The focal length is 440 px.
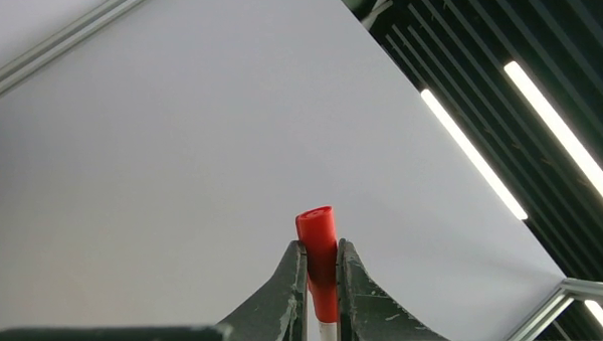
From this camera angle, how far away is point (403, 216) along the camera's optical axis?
87.2cm

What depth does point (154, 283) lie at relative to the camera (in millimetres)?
816

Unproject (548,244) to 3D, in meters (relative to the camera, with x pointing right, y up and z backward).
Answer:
(1.821, -0.546, -3.074)

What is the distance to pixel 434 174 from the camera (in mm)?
889

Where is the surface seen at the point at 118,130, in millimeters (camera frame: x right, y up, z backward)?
(-350, 76, -853)

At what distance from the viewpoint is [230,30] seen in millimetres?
898

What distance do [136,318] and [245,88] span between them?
0.487 metres

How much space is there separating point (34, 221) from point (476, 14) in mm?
2269

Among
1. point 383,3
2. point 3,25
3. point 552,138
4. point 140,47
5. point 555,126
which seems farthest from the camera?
point 383,3

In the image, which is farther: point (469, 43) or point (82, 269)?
point (469, 43)

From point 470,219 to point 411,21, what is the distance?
7.286 ft

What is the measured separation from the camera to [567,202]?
2.629 meters

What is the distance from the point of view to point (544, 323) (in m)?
0.858

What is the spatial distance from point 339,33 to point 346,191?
33.0cm

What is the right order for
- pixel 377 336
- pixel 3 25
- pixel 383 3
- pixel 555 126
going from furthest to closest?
1. pixel 383 3
2. pixel 555 126
3. pixel 3 25
4. pixel 377 336

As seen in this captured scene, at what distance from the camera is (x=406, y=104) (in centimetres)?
90.5

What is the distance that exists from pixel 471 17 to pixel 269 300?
258.0 cm

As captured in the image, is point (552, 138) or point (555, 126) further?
point (552, 138)

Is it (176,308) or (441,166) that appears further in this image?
(441,166)

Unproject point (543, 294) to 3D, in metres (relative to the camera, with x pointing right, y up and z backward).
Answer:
(0.512, -0.261, -0.877)

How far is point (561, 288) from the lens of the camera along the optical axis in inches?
34.55

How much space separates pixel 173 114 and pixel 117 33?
0.635ft

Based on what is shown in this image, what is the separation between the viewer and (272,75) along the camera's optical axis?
0.892 metres
